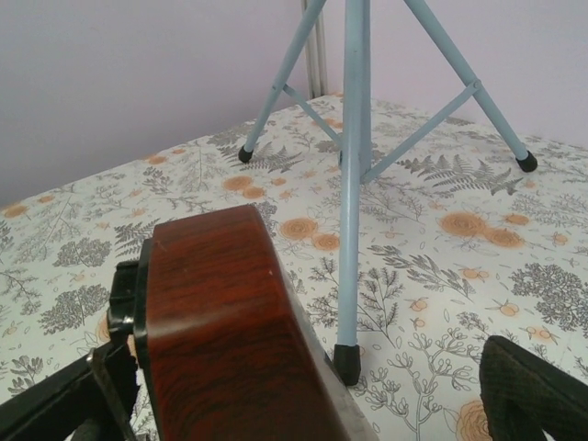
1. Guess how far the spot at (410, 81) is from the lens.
The estimated depth of the spot at (410, 81) from the camera is 69.9cm.
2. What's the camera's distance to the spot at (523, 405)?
The camera is separated from the spot at (523, 405) by 7.6cm.
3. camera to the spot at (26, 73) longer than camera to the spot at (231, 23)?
no
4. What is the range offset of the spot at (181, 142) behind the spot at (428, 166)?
Taking the spot at (428, 166) as the reference, the spot at (181, 142) is farther away by 22.0cm.
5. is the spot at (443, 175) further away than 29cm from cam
yes
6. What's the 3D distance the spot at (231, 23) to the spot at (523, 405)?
Going straight from the spot at (231, 23) to the spot at (523, 405) covers 76.5cm.
